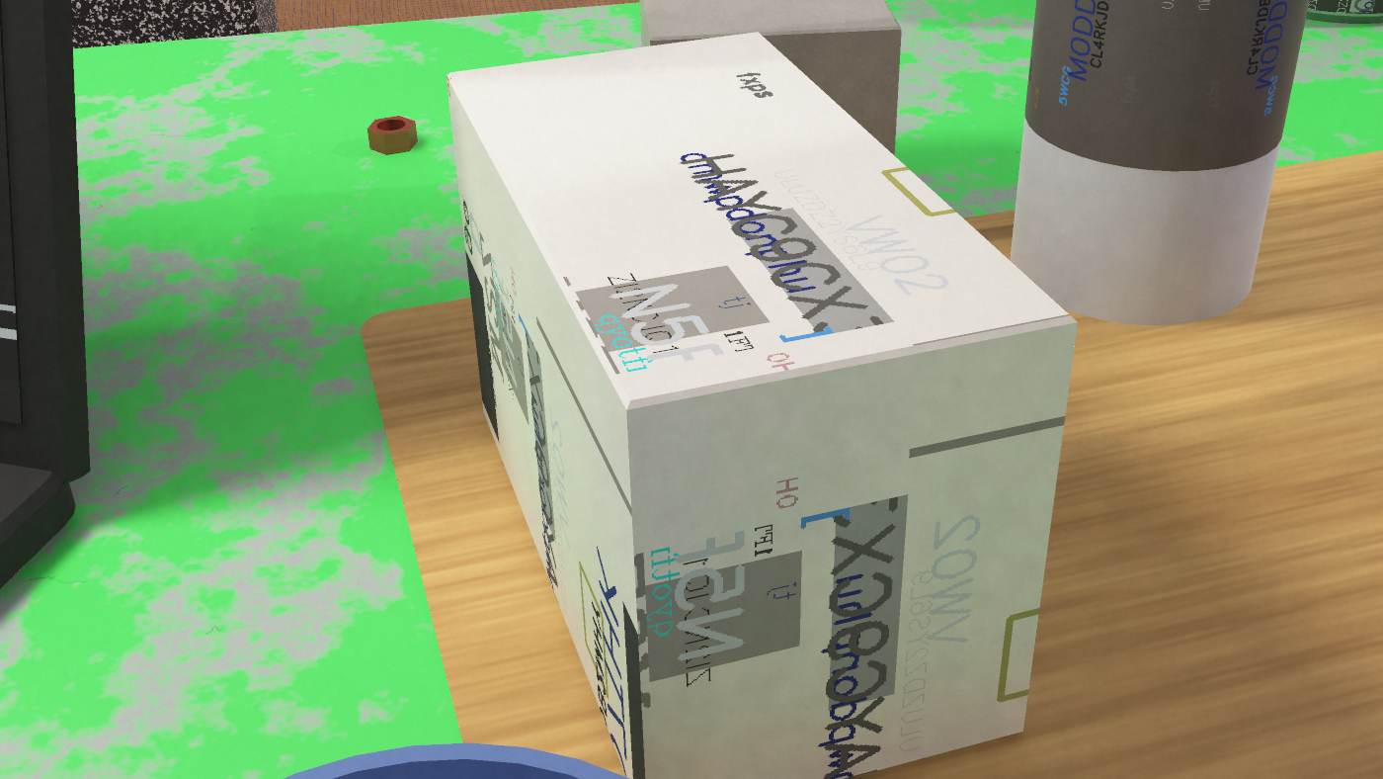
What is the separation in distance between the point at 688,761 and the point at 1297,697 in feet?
0.352

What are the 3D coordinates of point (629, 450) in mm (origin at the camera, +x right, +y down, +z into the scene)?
(-8, 8, 197)

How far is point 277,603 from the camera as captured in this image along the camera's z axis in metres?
0.286

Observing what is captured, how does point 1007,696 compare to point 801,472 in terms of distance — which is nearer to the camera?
point 801,472

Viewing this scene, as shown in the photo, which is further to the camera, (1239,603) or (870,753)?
(1239,603)

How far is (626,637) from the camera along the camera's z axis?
0.223 meters

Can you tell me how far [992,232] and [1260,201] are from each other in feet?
0.239

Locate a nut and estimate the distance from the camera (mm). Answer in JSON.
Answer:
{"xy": [392, 134], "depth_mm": 458}

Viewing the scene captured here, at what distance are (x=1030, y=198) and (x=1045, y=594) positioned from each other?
124 millimetres

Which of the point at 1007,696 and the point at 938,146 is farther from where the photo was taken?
the point at 938,146

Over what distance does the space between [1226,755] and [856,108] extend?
0.618ft

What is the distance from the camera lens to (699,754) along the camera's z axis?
231 millimetres

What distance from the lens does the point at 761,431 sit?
203 mm

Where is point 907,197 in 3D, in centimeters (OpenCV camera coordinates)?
(3.4, -3.1, 24.3)

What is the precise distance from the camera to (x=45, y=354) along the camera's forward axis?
296mm

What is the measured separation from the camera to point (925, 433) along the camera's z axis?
21.2 cm

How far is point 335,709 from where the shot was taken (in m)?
0.262

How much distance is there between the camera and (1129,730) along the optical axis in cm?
25.3
